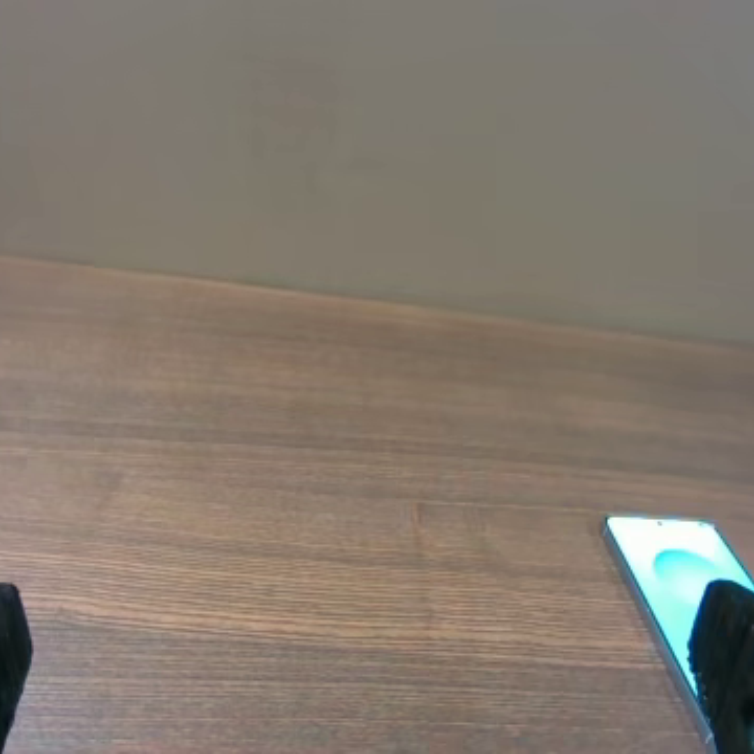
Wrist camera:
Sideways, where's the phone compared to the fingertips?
17.3 centimeters to the right

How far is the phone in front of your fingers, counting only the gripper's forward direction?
About 22.7 centimeters

